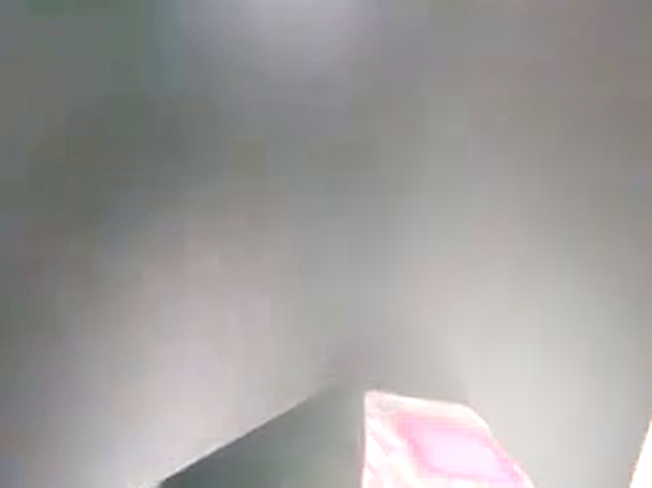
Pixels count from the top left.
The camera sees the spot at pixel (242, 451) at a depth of 8.6cm.
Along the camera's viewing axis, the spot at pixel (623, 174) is 24.3cm out.
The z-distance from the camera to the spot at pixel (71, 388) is 23.8cm.
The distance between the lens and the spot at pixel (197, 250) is 23.4cm.
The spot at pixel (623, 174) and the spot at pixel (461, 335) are 7.1cm apart.
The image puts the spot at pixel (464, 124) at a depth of 23.5cm.
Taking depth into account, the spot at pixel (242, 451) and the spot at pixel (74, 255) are 15.5cm apart.
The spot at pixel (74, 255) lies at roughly 23.1cm from the camera.
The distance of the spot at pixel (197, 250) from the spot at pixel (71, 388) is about 5.0cm.
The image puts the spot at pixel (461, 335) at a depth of 24.8cm.
